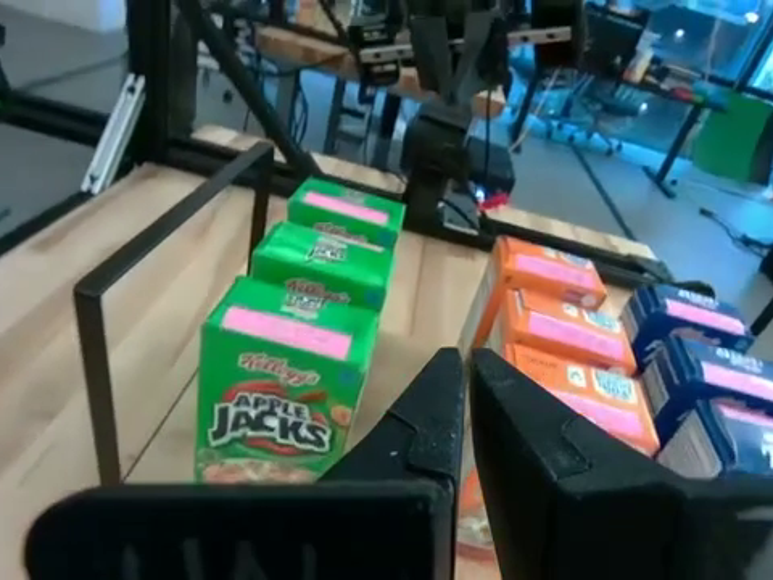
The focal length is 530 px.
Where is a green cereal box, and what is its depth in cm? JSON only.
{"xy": [287, 343], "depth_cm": 22.5}
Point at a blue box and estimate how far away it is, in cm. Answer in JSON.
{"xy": [730, 442], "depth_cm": 24.4}
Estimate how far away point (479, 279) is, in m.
0.652
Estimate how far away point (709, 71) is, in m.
3.823
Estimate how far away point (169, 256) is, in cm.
52.2
